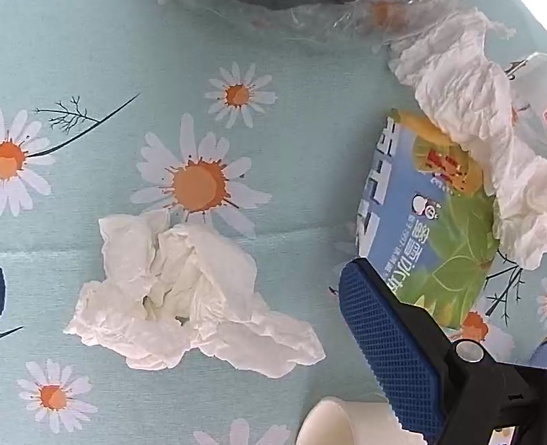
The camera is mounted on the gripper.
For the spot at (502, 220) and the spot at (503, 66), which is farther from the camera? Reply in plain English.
In terms of distance to the camera, between the spot at (502, 220) and the spot at (503, 66) the larger belongs to the spot at (503, 66).
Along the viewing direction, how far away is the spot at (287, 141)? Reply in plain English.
Seen from the camera, the spot at (287, 141) lies at a depth of 0.211 meters.
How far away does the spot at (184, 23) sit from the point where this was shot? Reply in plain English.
The distance from the camera to the spot at (184, 23) is 0.211 meters.
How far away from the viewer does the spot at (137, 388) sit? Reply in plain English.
Looking through the camera, the spot at (137, 388) is about 0.186 meters away.
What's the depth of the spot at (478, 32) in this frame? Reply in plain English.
The camera is separated from the spot at (478, 32) by 0.185 meters.
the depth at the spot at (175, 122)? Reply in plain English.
The camera sees the spot at (175, 122) at a depth of 0.203 meters.
